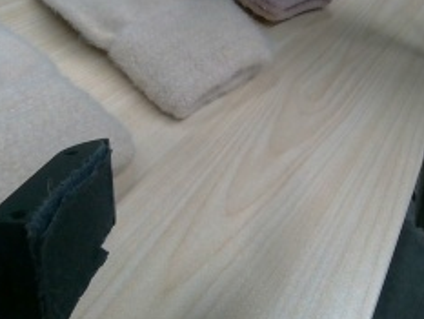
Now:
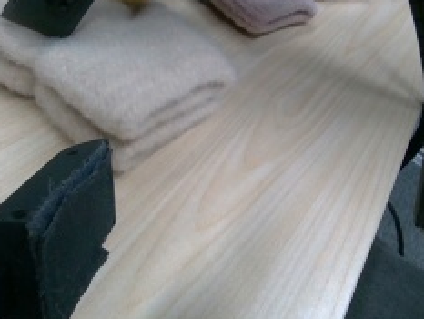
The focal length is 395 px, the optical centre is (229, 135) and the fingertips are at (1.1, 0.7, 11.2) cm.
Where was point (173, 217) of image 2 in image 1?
[203, 204]
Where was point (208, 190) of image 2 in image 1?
[236, 176]
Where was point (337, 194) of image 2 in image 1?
[365, 176]
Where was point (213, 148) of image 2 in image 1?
[239, 135]
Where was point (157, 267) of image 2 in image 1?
[190, 252]
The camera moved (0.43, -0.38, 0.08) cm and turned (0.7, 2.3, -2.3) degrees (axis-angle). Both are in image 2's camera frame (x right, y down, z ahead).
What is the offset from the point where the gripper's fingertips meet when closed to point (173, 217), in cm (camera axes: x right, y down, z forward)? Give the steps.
In image 1: (203, 204)
Lens distortion: small
Without the rotation = (203, 204) rotated by (-0.7, -2.3, 2.3) degrees = (184, 208)
Parallax in x = 184 - 173 = 11 px
Pixels from centre = 184 - 229 = -45 px
Depth = (focal length * move right - pixels from centre * move ahead) / parallax = (395 * 0.43 - (-45) * 0.08) / 11 = (169.85 - (-3.6)) / 11 = 173.45 / 11 = 15.8 cm
Right of the camera = (x - centre x) * depth / focal length = (173 - 229) * 15.8 / 395 = -2.2 cm
Down from the camera = (y - centre y) * depth / focal length = (217 - 135) * 15.8 / 395 = 3.3 cm
Offset = (right, down, depth) - fingertips = (-2.2, 3.3, 15.8) - (1.1, 0.7, 11.2) = (-3.3, 2.6, 4.6) cm
Would closing now pinch that exact spot? no
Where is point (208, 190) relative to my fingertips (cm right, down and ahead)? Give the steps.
In image 1: (236, 176)
Lens distortion: small
Without the rotation = (236, 176) rotated by (-0.7, -2.3, 2.3) degrees = (218, 181)
Parallax in x = 218 - 208 = 10 px
Pixels from centre = 218 - 229 = -11 px
Depth = (focal length * move right - pixels from centre * move ahead) / parallax = (395 * 0.43 - (-11) * 0.08) / 10 = (169.85 - (-0.88)) / 10 = 170.73 / 10 = 17.1 cm
Right of the camera = (x - centre x) * depth / focal length = (208 - 229) * 17.1 / 395 = -0.9 cm
Down from the camera = (y - centre y) * depth / focal length = (190 - 135) * 17.1 / 395 = 2.4 cm
Offset = (right, down, depth) - fingertips = (-0.9, 2.4, 17.1) - (1.1, 0.7, 11.2) = (-2.0, 1.7, 5.9) cm
Would closing now pinch that exact spot? no
